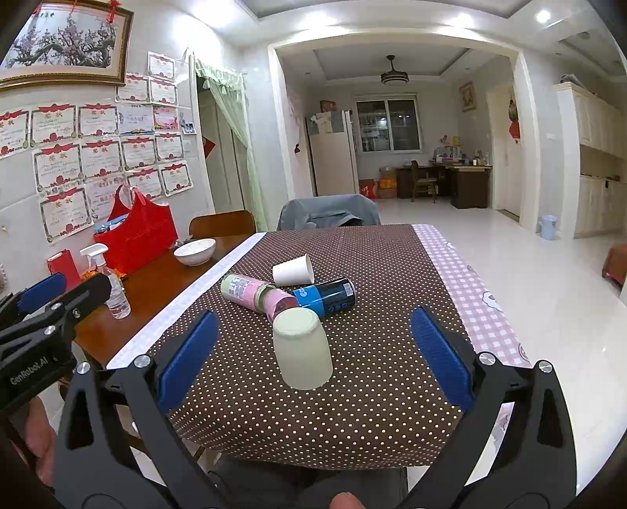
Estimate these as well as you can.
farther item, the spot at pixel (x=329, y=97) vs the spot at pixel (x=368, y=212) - The spot at pixel (x=329, y=97)
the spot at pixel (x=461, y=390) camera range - 6 centimetres
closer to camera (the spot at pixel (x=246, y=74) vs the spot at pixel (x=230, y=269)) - The spot at pixel (x=230, y=269)
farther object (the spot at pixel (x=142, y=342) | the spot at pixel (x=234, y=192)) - The spot at pixel (x=234, y=192)
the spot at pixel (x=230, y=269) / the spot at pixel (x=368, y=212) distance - 71 centimetres
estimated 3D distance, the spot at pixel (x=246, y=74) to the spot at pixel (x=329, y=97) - 269 centimetres
